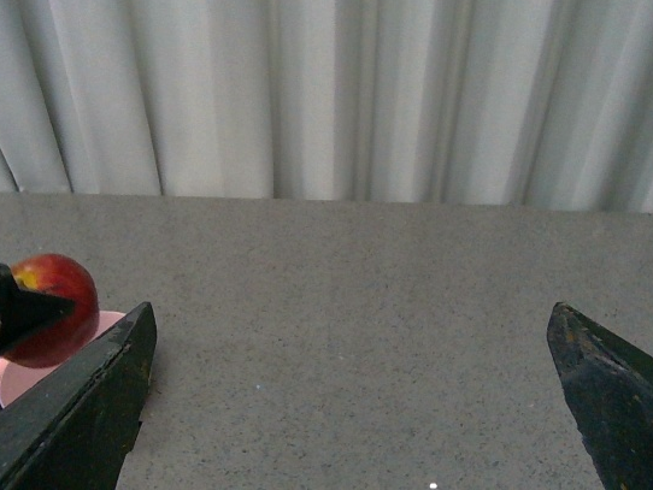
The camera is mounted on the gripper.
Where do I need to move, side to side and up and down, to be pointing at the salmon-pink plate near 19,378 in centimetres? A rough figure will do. 25 centimetres left and 25 centimetres down, roughly.
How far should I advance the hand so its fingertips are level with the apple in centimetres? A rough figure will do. About 20 centimetres along the axis.
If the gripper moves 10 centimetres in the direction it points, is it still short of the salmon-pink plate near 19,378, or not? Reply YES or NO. YES
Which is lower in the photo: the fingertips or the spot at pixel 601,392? In the photo, the spot at pixel 601,392 appears lower than the fingertips.
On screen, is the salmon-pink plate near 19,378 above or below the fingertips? The salmon-pink plate near 19,378 appears below the fingertips in the picture.
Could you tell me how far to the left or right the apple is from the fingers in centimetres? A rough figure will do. 19 centimetres left, more or less.
